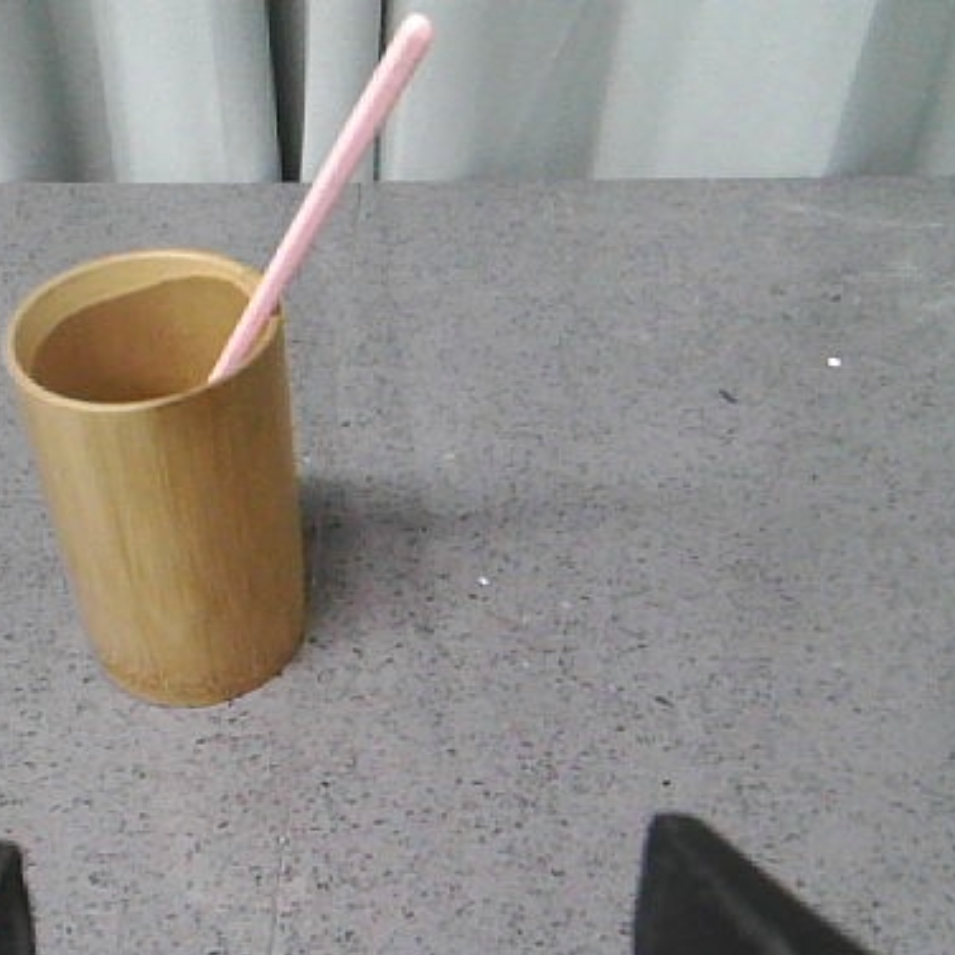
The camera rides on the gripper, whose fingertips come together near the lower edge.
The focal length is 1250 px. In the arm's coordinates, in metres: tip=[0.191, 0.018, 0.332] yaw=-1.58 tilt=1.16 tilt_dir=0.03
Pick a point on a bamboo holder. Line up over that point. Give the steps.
Bamboo holder: at (166, 468)
Spot straight below the gripper: below the image
Offset right in the image ≈ -0.059 m
Offset up in the image ≈ 0.208 m
Image right, in the arm's axes = (cos(yaw), sin(yaw)) = (cos(-1.58), sin(-1.58)) = (-0.009, -1.000)
Image up, in the arm's axes = (-sin(yaw), cos(yaw)) = (1.000, -0.009)
Move = offset right × image right + offset up × image up = -0.059 × (-0.009, -1.000) + 0.208 × (1.000, -0.009) = (0.209, 0.057) m
New position = tip + move = (0.191, 0.018) + (0.209, 0.057) = (0.400, 0.075) m
Length of the move = √(0.209² + 0.057²) = 0.217 m
Already lined up (within 0.02 m)? 0.217 ≥ 0.02, so no
